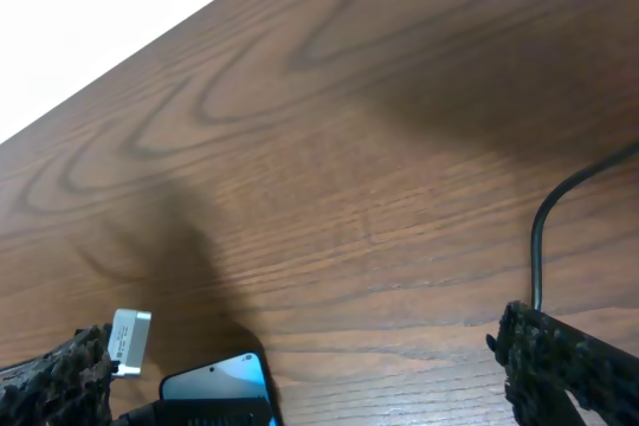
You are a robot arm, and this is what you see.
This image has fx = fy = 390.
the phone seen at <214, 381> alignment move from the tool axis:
Left 5.6 centimeters, down 16.4 centimeters
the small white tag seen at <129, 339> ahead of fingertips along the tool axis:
12.4 centimeters
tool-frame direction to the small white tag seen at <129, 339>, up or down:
Down
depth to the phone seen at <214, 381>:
28.6 centimeters
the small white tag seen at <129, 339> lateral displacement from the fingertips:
Left 10.7 centimeters
